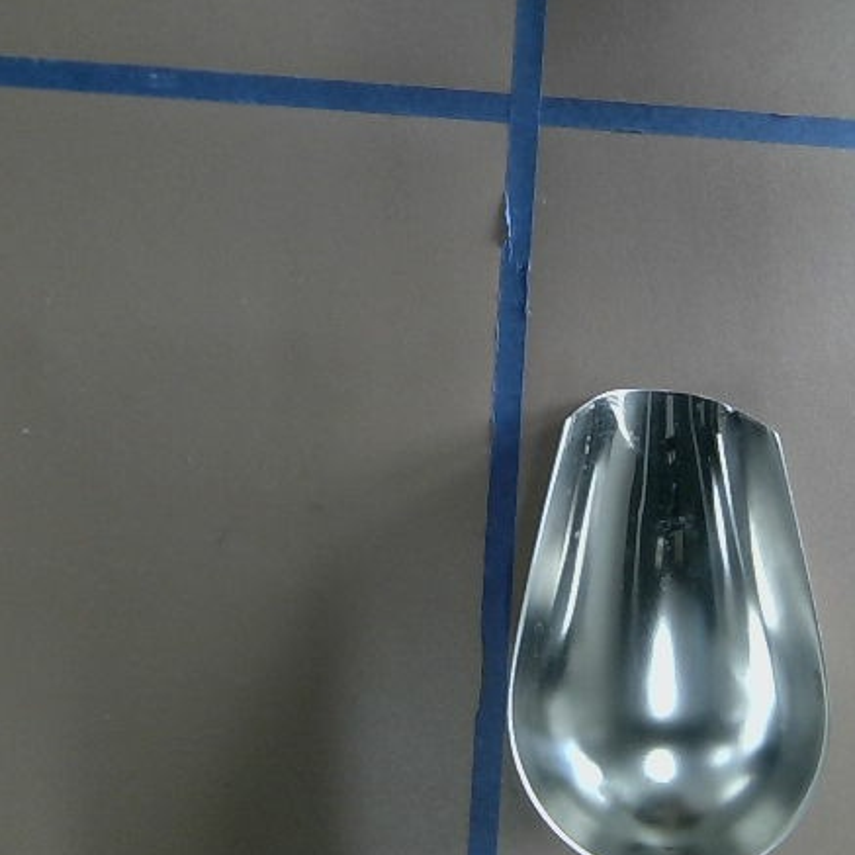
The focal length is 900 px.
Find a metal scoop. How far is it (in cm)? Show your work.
Pixel: (666, 695)
Opposite edges: (517, 639), (818, 639)
Apparent size = 818 - 517 = 301 px
Physical size ≈ 10.0 cm
Depth = focal length · physical size / apparent size = 900 · 10.0 / 301 = 29.9 cm
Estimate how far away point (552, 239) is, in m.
0.306
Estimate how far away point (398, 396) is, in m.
0.304
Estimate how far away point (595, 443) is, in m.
0.297
